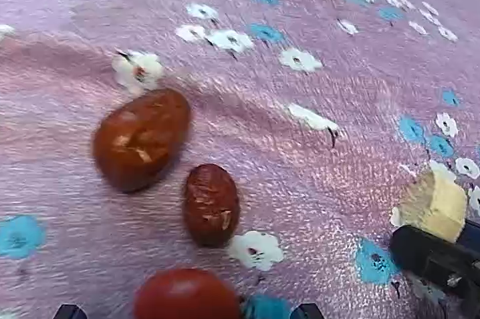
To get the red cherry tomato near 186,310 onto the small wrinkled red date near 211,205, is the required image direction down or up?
up
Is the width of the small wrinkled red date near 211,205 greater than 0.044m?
no
